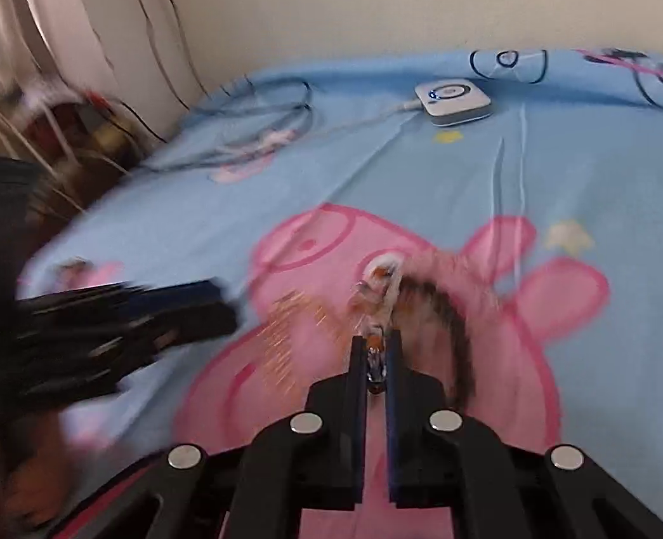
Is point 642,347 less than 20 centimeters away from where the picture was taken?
Yes
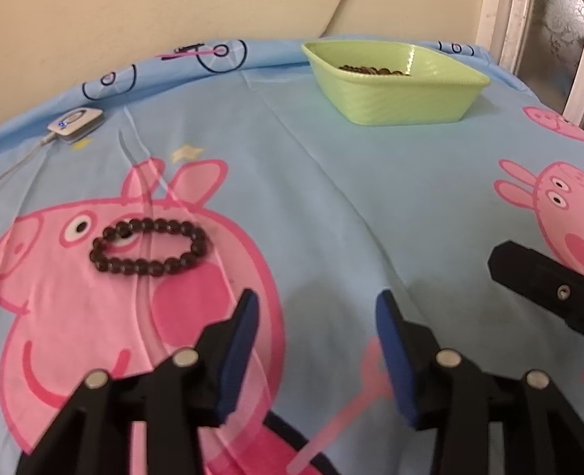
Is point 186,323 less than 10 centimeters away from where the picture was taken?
No
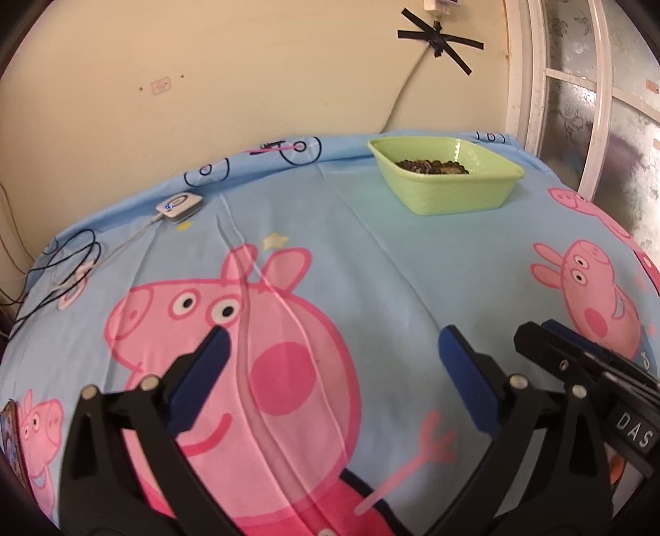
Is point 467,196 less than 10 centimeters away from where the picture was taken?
No
